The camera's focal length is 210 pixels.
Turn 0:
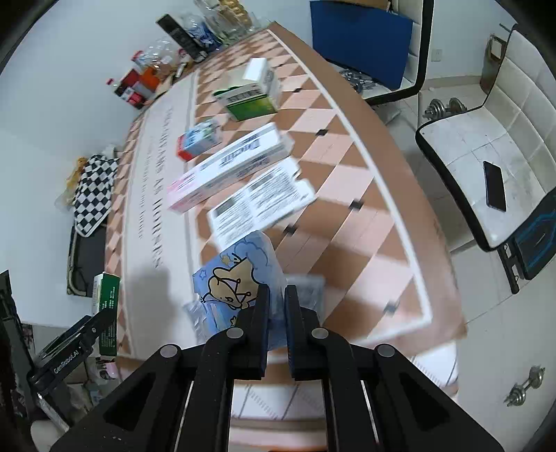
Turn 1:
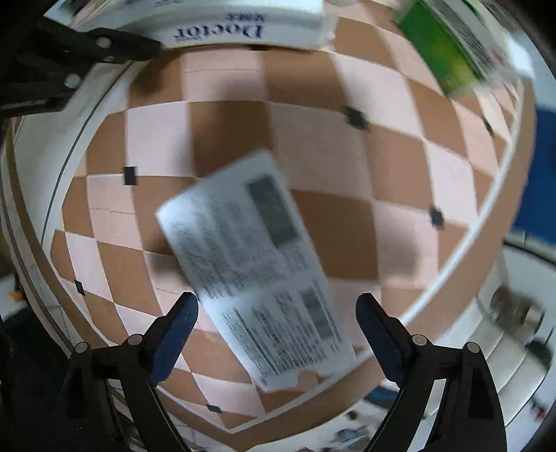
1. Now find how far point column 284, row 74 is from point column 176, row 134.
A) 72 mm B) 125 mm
A
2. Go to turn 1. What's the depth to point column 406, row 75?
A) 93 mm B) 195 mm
A
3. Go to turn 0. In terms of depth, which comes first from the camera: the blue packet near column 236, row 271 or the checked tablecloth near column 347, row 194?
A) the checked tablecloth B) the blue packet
B
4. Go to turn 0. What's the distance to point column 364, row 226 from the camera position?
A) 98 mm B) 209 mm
B
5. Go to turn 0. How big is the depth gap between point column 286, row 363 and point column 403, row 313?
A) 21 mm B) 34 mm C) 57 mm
B
